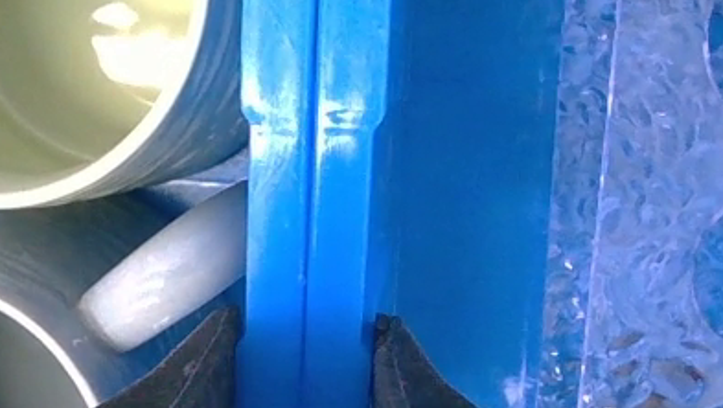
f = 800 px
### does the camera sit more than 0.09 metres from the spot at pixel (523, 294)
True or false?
True.

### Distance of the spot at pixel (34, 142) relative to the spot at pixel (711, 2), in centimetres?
14.6 centimetres.

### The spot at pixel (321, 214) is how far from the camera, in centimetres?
12.7 centimetres.

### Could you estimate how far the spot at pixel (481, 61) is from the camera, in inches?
8.5 inches.

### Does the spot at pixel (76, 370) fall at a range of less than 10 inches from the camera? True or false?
True.

